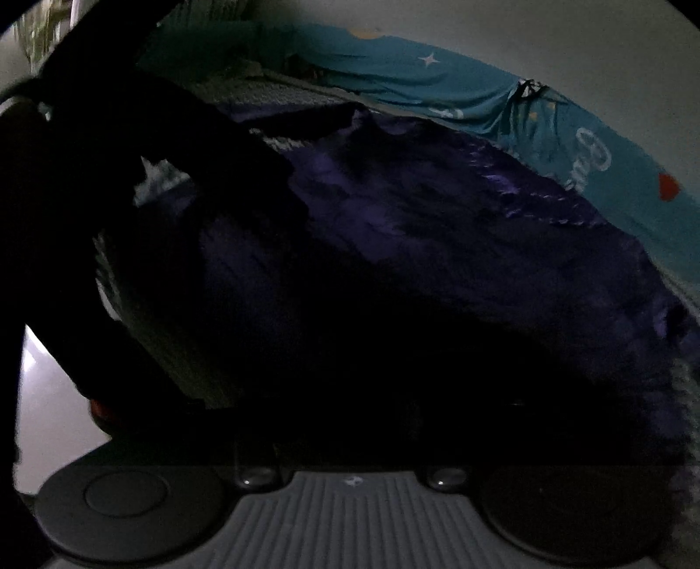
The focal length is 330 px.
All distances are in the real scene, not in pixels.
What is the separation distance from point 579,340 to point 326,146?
0.969 ft

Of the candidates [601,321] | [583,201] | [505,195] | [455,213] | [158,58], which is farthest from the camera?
[158,58]

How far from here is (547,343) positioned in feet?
0.60

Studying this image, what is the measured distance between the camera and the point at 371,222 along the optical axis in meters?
0.23

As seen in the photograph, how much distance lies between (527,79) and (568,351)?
0.56 metres

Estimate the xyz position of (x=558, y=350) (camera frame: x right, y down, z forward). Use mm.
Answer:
(133, 28, 180)

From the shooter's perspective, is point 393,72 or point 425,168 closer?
point 425,168

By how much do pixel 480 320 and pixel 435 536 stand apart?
0.517 feet

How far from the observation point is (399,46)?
519mm

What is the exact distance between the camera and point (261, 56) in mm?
638

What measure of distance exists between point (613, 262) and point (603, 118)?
38.2 centimetres

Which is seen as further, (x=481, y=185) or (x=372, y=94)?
(x=372, y=94)

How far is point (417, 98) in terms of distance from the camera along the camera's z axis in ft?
1.76

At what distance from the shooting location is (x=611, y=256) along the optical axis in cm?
31.0

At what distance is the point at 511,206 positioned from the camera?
0.32 metres

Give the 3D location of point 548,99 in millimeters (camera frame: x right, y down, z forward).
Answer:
(353, -371, 421)

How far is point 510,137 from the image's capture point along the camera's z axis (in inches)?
18.77

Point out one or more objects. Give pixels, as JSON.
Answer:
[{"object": "pale floor", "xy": [48, 416]}]
